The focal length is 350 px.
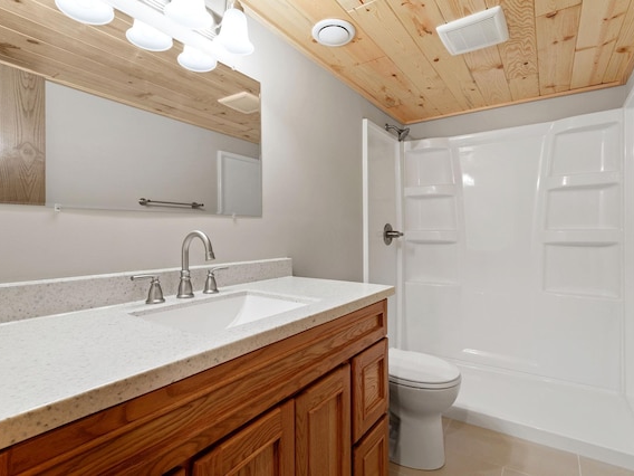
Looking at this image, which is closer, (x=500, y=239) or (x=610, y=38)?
(x=610, y=38)

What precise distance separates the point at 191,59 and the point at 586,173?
2.48 m

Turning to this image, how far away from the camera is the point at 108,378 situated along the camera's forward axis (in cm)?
52

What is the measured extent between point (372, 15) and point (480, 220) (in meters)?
1.76

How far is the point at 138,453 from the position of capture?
56 cm

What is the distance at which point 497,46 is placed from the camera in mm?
1770

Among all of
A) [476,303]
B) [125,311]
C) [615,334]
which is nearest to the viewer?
[125,311]

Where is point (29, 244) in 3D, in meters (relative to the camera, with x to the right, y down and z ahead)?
(-0.76, 0.02, 0.92)

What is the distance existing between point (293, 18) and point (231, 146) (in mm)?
672

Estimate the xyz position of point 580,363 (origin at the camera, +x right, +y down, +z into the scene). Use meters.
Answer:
(1.77, 0.84, 2.29)

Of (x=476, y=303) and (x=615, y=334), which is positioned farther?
(x=476, y=303)

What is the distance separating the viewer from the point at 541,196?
7.98 ft

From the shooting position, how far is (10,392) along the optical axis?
0.48 m

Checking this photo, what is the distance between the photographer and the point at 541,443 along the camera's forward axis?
1.82 meters

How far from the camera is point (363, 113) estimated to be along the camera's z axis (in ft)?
7.78

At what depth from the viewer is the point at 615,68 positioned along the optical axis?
6.61 feet

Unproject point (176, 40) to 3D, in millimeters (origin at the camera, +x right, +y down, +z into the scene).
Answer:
(-506, -712, 1260)

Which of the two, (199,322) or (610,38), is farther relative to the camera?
(610,38)

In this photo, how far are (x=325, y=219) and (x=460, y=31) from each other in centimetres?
113

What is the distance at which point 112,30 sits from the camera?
109 cm

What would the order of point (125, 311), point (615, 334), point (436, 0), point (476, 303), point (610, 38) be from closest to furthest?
point (125, 311) < point (436, 0) < point (610, 38) < point (615, 334) < point (476, 303)

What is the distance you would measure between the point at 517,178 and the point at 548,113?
1.65ft

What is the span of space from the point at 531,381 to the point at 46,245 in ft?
9.30
